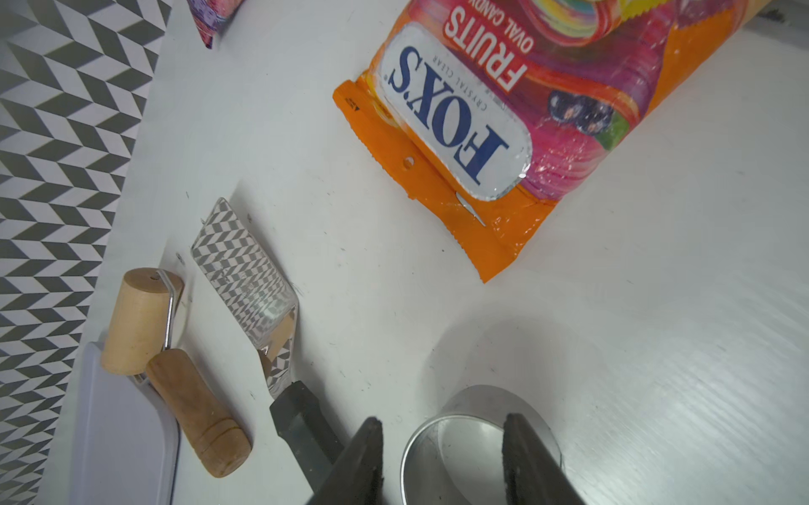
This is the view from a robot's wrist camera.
Would a small pan to the left move the wooden roller closer to the edge of the picture? no
Once the photo is flipped top to bottom, which side of the frame holds the black-handled scraper, left or right? left
To centre the wooden roller in the photo, should the wooden roller be slid right or left, as seen from the camera? right
Shifting the gripper to the camera's right: is that moving closer to the black-handled scraper? no
